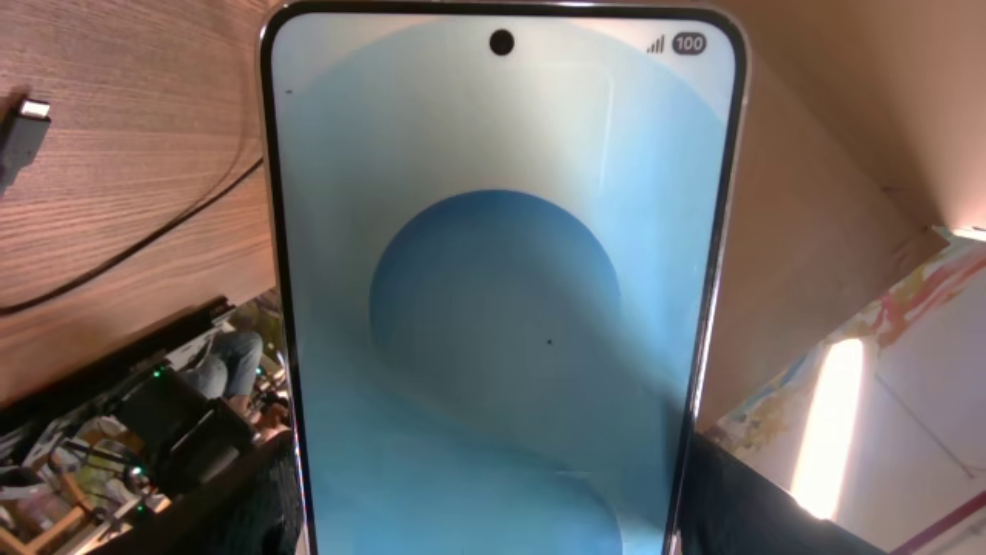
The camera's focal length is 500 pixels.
If this photo were flipped horizontally, which side would the black connector be on, right or left?
A) right
B) left
Answer: A
Considering only the phone and the black connector, is the phone in the background or the foreground?
A) the foreground
B) the background
Answer: A
Making a two-panel strip of the black connector and the phone arranged as they are in the photo, which panel goes on the left, the phone or the black connector?
A) the phone
B) the black connector
Answer: B
